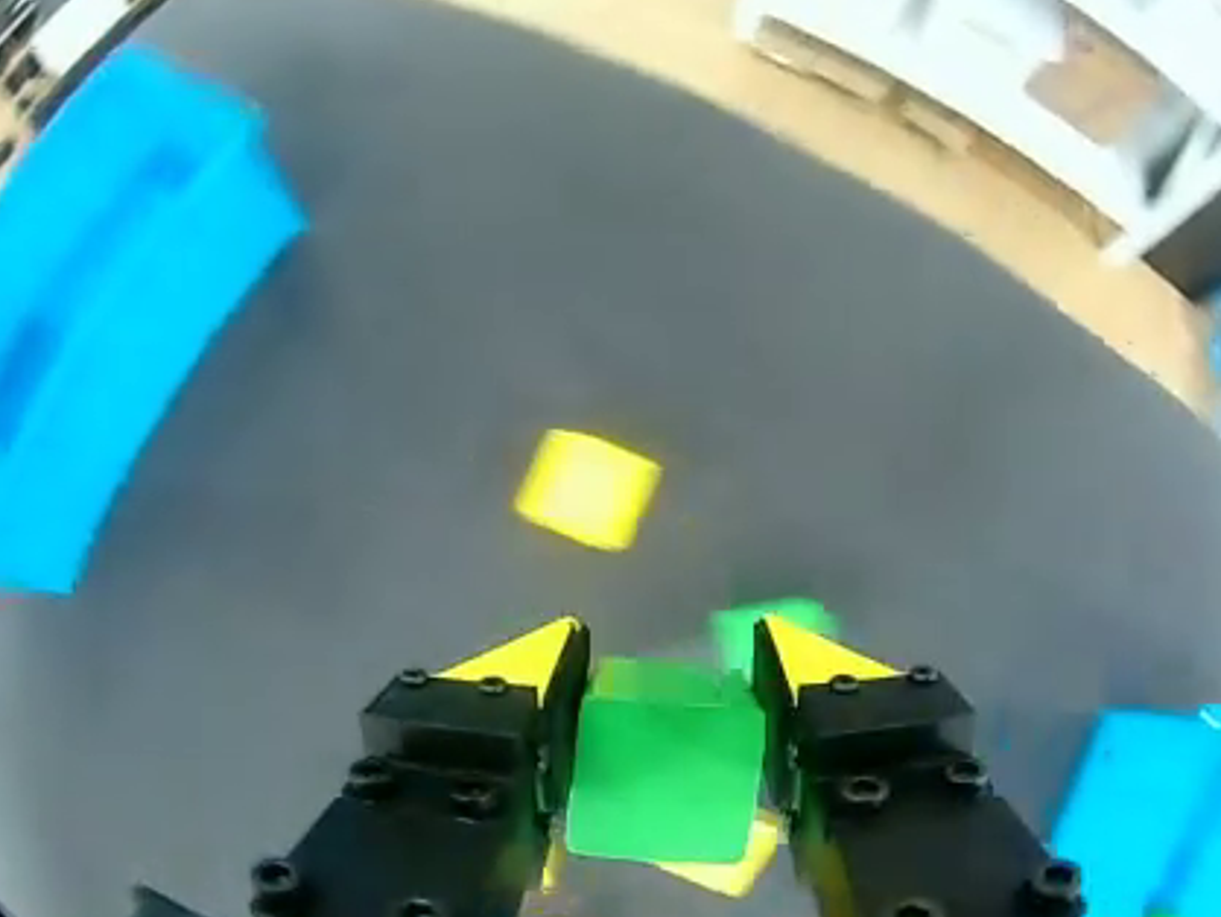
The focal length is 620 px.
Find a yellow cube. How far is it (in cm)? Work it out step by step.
Position in the image: (591, 483)
Endpoints: (567, 537), (606, 442)
Apparent span = √((606 - 567)² + (537 - 442)²) = 103 px
Physical span ≈ 3.2 cm
Distance from the camera = focal length × physical span / apparent span = 620 × 3.2 / 103 = 19.3 cm
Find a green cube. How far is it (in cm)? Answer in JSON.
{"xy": [667, 746], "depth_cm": 9.1}
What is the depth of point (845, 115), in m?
1.262
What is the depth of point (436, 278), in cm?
23.7
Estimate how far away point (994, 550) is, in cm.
23.0
